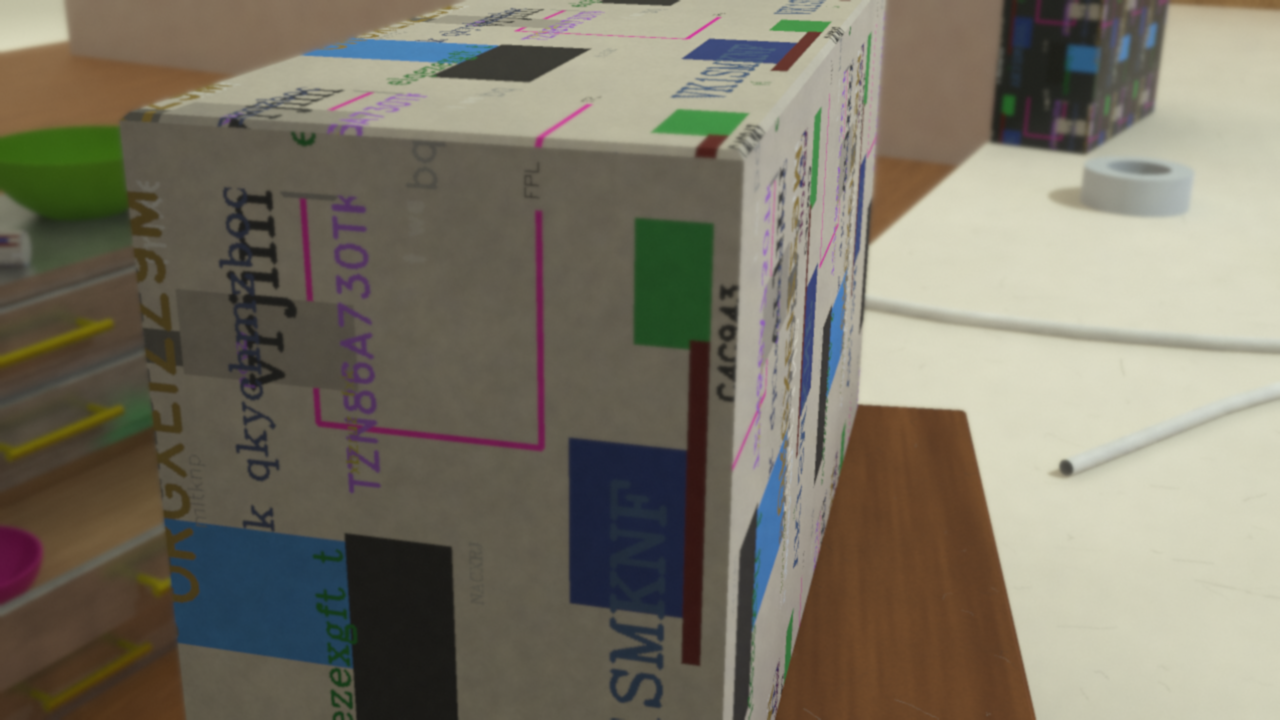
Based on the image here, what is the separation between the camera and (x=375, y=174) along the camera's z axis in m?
0.147

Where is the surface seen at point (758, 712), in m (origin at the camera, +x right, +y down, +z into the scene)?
(0.016, 0.046, 0.192)

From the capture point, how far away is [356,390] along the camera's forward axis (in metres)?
0.156

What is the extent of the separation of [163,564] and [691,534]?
1225 mm

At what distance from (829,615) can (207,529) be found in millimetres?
113

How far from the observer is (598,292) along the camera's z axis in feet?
0.478

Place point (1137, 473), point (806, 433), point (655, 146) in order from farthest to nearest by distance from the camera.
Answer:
point (1137, 473) > point (806, 433) > point (655, 146)

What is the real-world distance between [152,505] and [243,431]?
54.75 inches

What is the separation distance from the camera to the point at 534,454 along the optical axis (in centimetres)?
15.4

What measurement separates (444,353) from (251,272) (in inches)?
0.88

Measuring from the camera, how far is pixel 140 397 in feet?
4.780

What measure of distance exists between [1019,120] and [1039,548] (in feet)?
1.746

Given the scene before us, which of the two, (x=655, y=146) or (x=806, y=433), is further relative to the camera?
(x=806, y=433)

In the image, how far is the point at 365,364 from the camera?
0.155 m

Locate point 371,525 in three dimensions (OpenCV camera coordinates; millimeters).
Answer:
(-30, 18, 161)

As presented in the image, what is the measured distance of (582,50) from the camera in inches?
7.69

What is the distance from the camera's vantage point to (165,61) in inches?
202.57

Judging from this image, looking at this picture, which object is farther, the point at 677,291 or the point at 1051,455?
the point at 1051,455

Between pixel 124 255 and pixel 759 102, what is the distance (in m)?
1.363

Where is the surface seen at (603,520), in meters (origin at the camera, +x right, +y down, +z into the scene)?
(-0.004, 0.017, 0.154)

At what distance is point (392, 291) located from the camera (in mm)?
151

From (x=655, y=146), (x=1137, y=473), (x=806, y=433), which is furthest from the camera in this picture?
(x=1137, y=473)
